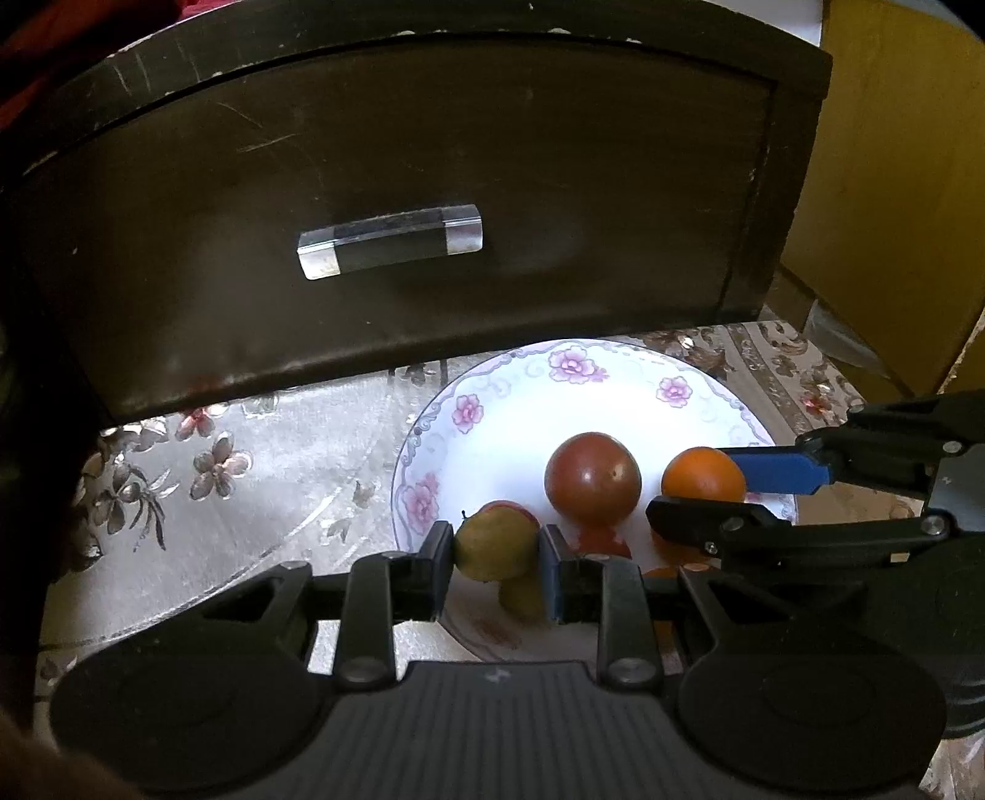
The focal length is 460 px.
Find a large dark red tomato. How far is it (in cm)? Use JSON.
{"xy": [591, 479], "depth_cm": 18.2}
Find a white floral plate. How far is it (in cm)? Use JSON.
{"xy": [528, 393], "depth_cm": 24.7}
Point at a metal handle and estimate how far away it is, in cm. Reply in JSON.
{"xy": [390, 242], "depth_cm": 20.4}
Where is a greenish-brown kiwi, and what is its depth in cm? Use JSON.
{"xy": [492, 544], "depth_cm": 14.1}
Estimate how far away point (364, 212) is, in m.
0.204
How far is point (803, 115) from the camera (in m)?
0.191
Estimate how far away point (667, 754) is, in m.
0.042
